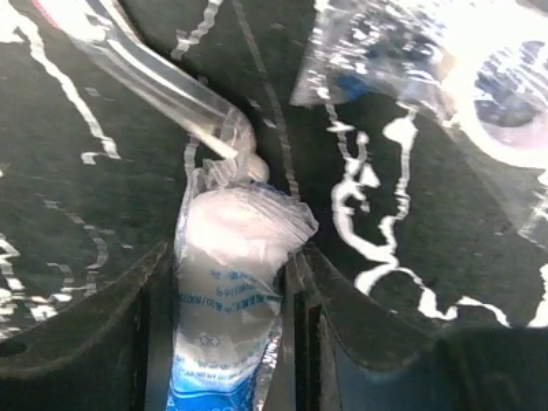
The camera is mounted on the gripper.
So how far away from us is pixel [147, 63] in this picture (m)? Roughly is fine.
0.13 m
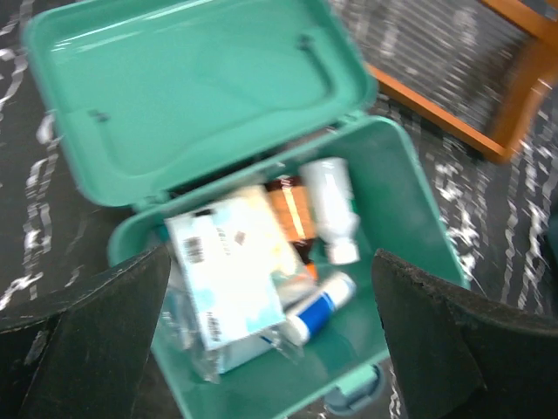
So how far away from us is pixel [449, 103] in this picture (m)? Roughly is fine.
0.40 m
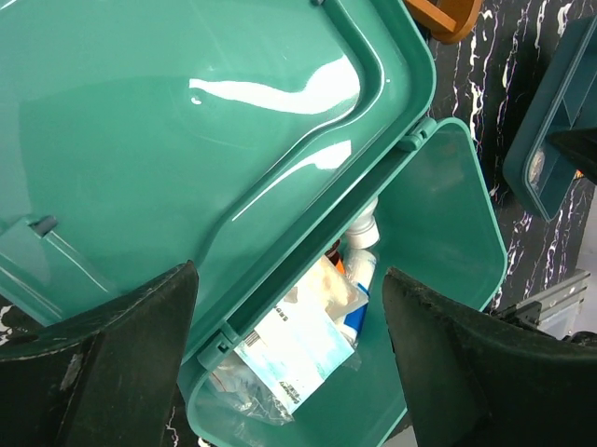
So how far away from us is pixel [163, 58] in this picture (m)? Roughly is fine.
0.16 m
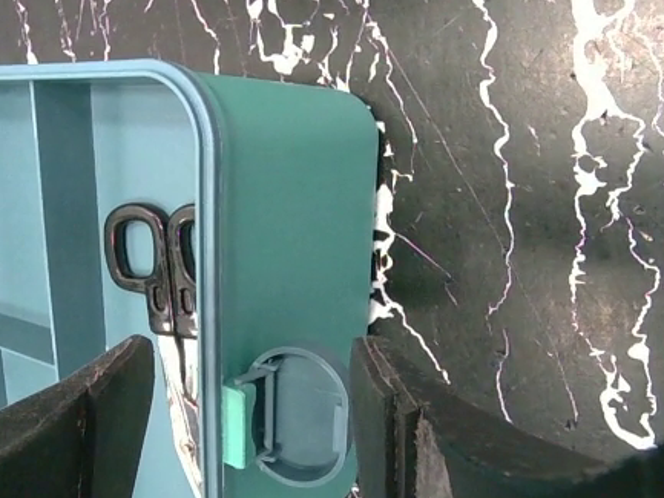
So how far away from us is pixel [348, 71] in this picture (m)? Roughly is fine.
0.28 m
